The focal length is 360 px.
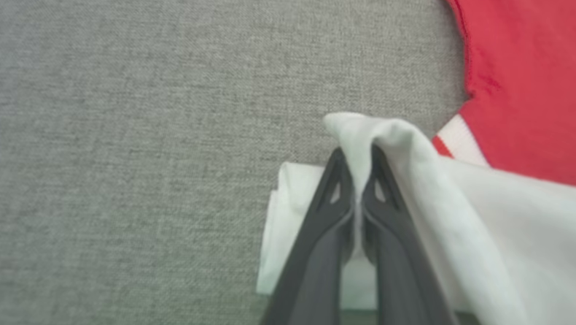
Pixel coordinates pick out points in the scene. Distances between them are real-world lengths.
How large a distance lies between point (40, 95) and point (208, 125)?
57 millimetres

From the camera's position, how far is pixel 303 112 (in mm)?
120

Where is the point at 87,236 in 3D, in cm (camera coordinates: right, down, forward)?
(-5.5, 2.0, 10.7)

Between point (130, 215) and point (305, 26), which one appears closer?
point (130, 215)

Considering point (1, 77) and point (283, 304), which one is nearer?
point (283, 304)

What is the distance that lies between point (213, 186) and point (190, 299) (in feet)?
0.101

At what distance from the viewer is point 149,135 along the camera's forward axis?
0.390ft

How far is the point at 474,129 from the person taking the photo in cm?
10.9

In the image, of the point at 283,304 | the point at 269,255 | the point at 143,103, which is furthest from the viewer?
the point at 143,103

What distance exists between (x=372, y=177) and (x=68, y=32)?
0.412ft

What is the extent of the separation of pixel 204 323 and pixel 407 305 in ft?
0.189

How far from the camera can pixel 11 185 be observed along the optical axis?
11.4 cm

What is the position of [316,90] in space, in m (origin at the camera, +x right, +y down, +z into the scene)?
(0.010, -0.026, 0.123)

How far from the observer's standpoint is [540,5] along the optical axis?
13.7cm

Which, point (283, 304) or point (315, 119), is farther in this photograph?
point (315, 119)

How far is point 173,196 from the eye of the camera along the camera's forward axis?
0.110 meters

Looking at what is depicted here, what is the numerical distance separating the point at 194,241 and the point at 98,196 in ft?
0.103

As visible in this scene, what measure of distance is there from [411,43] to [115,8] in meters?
0.116

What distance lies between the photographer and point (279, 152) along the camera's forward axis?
0.375ft

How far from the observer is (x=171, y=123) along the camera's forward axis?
0.120 metres

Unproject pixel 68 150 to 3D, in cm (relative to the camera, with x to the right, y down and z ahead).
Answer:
(-6.6, -0.4, 11.8)

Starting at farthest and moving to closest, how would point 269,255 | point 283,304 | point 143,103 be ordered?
1. point 143,103
2. point 269,255
3. point 283,304

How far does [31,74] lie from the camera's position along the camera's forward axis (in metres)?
0.131
